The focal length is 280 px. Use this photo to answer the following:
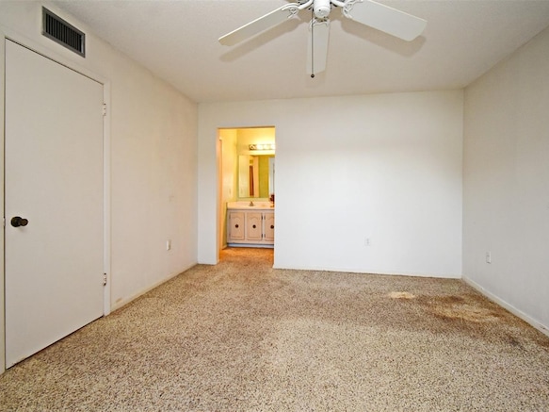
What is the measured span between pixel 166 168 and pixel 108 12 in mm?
1630

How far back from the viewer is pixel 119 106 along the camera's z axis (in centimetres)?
260

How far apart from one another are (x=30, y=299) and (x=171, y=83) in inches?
104

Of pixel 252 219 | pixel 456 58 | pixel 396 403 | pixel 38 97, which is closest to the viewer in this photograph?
pixel 396 403

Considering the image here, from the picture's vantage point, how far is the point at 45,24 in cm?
190

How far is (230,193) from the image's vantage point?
563cm

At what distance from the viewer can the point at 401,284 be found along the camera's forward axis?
331 centimetres

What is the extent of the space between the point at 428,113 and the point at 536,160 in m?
1.57

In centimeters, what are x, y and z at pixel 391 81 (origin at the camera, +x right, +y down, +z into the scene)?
(139, -147, 327)

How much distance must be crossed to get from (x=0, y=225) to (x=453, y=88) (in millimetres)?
4528

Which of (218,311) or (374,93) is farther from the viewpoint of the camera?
(374,93)

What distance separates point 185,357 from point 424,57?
328 centimetres

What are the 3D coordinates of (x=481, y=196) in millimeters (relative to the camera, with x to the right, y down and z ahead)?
(2310, -105, 3049)

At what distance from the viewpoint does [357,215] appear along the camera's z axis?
3.80 meters

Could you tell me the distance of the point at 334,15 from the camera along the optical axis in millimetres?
2070

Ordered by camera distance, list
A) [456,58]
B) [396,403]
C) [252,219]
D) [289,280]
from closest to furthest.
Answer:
[396,403]
[456,58]
[289,280]
[252,219]

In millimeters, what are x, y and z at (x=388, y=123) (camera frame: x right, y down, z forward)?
(1529, -1097, 3689)

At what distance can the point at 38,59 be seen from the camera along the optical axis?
1.86 metres

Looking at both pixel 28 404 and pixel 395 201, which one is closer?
pixel 28 404

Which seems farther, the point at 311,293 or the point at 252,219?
the point at 252,219

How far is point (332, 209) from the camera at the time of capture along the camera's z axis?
152 inches

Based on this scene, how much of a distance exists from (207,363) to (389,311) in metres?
1.67

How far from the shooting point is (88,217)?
7.49 ft
